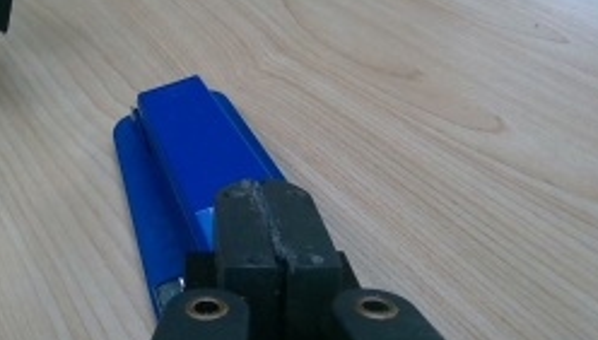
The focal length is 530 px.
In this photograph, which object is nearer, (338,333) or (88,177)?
(338,333)

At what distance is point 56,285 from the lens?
0.16 m

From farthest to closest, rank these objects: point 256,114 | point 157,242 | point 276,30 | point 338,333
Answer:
point 276,30 > point 256,114 > point 157,242 > point 338,333

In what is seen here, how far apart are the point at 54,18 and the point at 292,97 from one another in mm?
152

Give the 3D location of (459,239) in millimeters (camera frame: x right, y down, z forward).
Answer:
(50, 23, 175)

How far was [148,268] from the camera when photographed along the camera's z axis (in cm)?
15.5

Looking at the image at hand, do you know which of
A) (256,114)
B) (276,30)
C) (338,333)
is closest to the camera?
(338,333)

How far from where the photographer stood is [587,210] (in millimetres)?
183

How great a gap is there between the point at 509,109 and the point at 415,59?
0.05 m

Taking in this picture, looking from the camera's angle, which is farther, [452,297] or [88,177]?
[88,177]

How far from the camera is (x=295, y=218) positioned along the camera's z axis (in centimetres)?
8.0

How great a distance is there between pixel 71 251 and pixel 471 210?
13.6cm

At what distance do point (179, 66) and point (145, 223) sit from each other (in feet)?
0.33

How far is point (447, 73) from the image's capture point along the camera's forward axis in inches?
9.20

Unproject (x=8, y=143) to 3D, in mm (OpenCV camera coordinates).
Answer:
(-124, -12, 209)

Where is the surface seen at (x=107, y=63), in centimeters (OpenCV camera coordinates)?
(-9.3, -5.2, 24.7)

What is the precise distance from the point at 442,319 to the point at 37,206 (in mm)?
145

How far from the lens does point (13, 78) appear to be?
0.24m

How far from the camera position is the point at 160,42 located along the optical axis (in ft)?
0.84

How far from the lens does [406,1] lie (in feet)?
0.90

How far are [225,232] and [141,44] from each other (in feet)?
0.68

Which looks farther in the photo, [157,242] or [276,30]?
[276,30]

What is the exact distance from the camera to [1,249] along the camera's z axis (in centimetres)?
17.2
